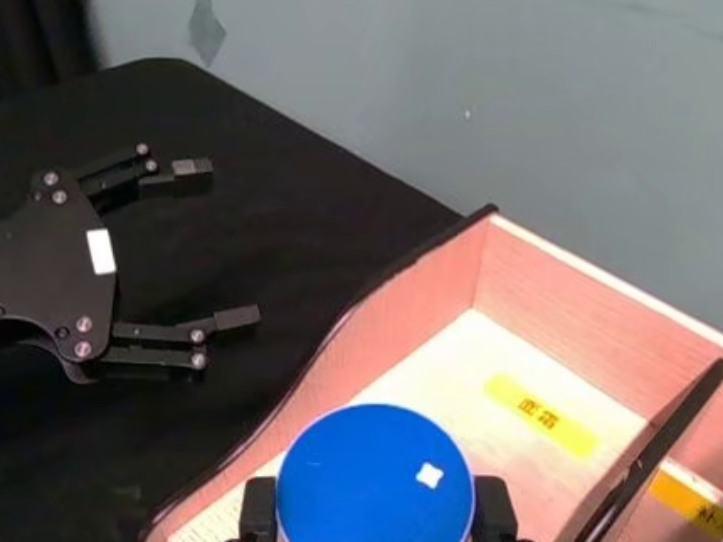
1. Give me the depth of the lid at (370, 497). In millimetres, please.
153 mm
2. Report the point-to-point distance between pixel (617, 431) and the lid at (370, 497). In millimetres, please.
153 mm
3. Which is further into the scene, pixel (705, 196) or pixel (251, 260)?
pixel (251, 260)
4. depth of pixel (480, 204)
In millimetres, please.
522 mm
5. From the camera, how far is pixel (152, 147) in millimetres?
599 mm
